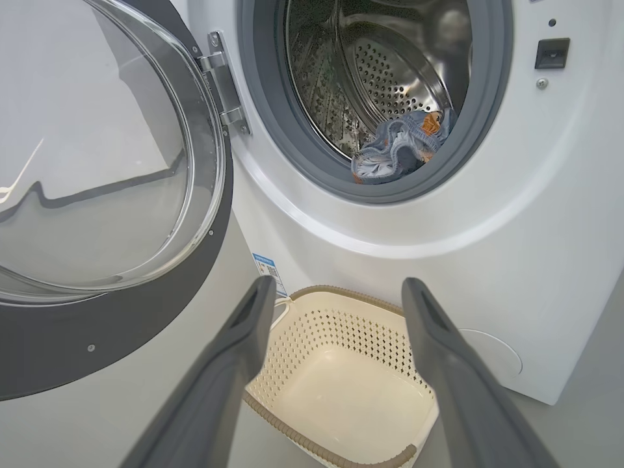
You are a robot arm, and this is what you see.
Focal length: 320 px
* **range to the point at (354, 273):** 483 mm
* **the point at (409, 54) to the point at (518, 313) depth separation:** 220 mm
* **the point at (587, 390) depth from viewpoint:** 401 mm
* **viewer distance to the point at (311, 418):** 480 mm
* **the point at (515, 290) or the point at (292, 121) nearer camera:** The point at (515, 290)
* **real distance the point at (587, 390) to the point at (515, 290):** 235 mm
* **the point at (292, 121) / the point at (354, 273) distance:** 245 mm
